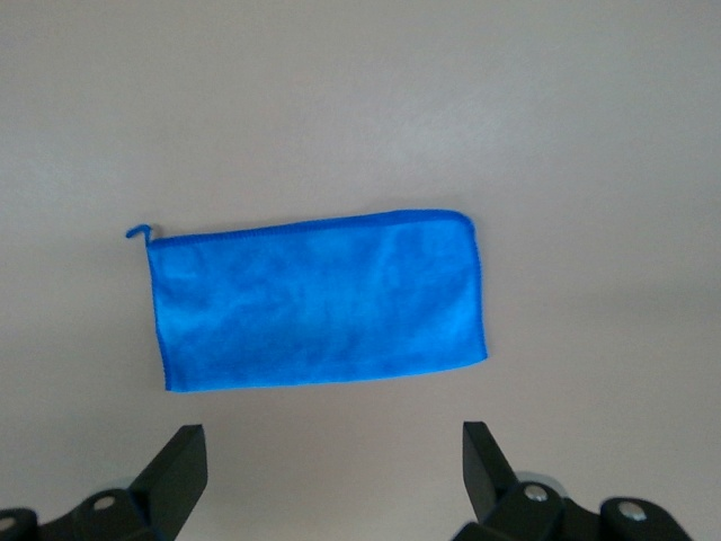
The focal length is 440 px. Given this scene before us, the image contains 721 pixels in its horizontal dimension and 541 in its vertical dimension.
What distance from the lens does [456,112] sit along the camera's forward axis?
0.356m

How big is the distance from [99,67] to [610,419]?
544 mm

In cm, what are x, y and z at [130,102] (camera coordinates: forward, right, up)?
(35.5, -19.2, 14.0)

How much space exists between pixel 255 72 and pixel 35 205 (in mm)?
221

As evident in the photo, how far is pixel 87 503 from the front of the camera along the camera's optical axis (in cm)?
10.3

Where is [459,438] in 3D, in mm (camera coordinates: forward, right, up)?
(410, 90, -157)

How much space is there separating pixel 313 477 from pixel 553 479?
9.15 inches

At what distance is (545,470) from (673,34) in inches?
15.50

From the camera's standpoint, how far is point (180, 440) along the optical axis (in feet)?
0.442

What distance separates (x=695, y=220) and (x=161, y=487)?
0.437m

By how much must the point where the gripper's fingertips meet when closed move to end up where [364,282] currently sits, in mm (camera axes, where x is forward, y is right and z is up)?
(218, 12, 51)

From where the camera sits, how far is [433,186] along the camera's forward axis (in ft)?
1.211

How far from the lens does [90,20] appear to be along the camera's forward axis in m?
0.344

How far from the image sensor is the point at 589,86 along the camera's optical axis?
1.154ft

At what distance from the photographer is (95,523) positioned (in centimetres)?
9.6

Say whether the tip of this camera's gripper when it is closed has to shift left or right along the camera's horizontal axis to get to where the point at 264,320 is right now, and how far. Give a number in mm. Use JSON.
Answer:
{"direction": "left", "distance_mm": 78}

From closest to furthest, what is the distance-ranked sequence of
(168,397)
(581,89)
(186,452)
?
(186,452)
(581,89)
(168,397)

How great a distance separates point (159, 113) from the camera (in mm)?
357

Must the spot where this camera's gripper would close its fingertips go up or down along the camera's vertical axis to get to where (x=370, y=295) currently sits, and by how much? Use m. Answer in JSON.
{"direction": "up", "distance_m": 0.039}

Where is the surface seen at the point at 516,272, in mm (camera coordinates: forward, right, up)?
(381, 134, 0)

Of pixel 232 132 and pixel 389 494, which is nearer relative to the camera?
pixel 232 132

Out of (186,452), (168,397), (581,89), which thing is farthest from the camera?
(168,397)

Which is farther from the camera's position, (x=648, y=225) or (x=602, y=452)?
(x=602, y=452)

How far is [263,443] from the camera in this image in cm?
41.2

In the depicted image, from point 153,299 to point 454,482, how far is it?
1.079 ft

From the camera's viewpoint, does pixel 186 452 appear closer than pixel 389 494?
Yes

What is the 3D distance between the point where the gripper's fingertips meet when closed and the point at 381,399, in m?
0.248
